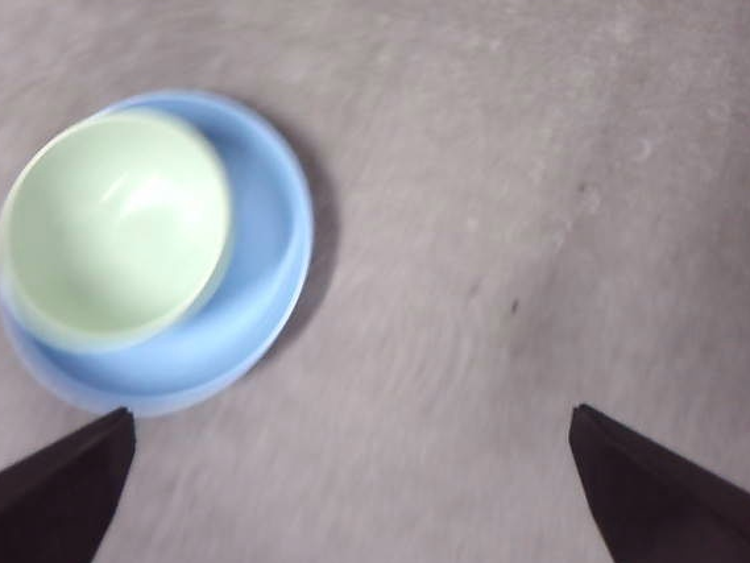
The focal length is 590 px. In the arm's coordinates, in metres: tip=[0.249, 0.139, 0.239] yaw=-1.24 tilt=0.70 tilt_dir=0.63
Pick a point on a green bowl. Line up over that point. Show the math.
Green bowl: pixel (114, 226)
Where the gripper would land: (445, 451)
Offset right in the image ≈ -0.200 m
Offset up in the image ≈ 0.134 m
Image right, in the arm's axes = (cos(yaw), sin(yaw)) = (cos(-1.24), sin(-1.24)) = (0.325, -0.946)
Image up, in the arm's axes = (-sin(yaw), cos(yaw)) = (0.946, 0.325)
Move = offset right × image right + offset up × image up = -0.200 × (0.325, -0.946) + 0.134 × (0.946, 0.325) = (0.062, 0.233) m
Target = tip + move = (0.249, 0.139) + (0.062, 0.233) = (0.311, 0.372) m
Length of the move = √(0.062² + 0.233²) = 0.241 m
Lined up before moving (within 0.02 m)? 0.241 ≥ 0.02, so no
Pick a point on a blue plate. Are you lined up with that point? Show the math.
Blue plate: pixel (166, 373)
Where the gripper would land: (445, 451)
Offset right in the image ≈ -0.161 m
Offset up in the image ≈ 0.043 m
Image right, in the arm's axes = (cos(yaw), sin(yaw)) = (cos(-1.24), sin(-1.24)) = (0.325, -0.946)
Image up, in the arm's axes = (-sin(yaw), cos(yaw)) = (0.946, 0.325)
Move = offset right × image right + offset up × image up = -0.161 × (0.325, -0.946) + 0.043 × (0.946, 0.325) = (-0.012, 0.166) m
Target = tip + move = (0.249, 0.139) + (-0.012, 0.166) = (0.237, 0.305) m
Length of the move = √((-0.012)² + 0.166²) = 0.166 m
Lined up (within 0.02 m)? 0.166 ≥ 0.02, so no
